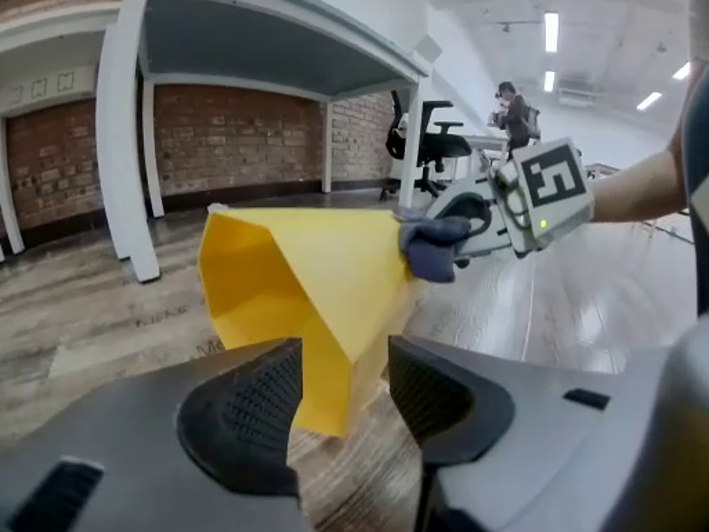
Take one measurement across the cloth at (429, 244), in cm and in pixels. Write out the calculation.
Real size ≈ 6.3 cm
Endpoints: (425, 280), (432, 218)
Size in pixels = √((432 - 425)² + (280 - 218)²) = 62 px
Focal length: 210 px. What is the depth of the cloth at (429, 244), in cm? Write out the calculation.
Depth = focal length × real size / size in pixels = 210 × 6.3 / 62 = 21.3 cm
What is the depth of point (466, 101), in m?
2.852
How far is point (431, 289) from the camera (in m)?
0.442
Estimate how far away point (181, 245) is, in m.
0.579
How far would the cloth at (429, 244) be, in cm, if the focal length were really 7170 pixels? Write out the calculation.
Depth = focal length × real size / size in pixels = 7170 × 6.3 / 62 = 728.6 cm
